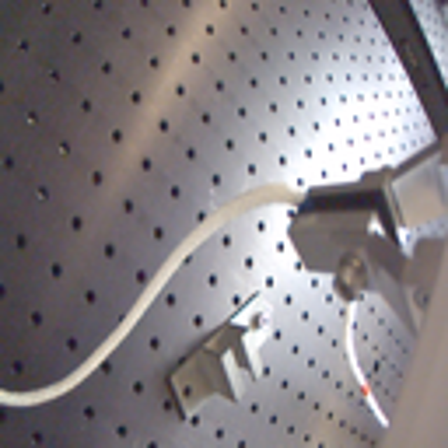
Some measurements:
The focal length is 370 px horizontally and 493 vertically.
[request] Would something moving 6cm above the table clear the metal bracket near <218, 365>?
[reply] Yes
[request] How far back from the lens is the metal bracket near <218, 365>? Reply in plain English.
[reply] It's roughly 23.5cm from the lens.
